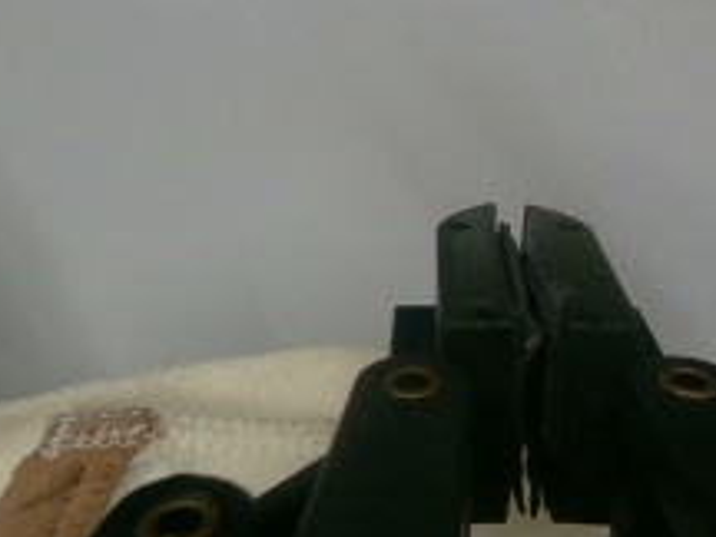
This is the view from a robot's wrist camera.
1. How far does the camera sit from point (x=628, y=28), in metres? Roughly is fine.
0.24
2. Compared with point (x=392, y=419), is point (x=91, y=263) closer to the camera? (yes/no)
No.
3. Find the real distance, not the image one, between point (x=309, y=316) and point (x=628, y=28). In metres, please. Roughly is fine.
0.15
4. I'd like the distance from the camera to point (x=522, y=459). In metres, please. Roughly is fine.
0.08
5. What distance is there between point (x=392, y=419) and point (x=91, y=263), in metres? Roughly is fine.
0.17
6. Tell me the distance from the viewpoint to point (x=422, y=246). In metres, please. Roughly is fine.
0.21
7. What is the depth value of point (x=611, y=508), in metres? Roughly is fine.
0.08
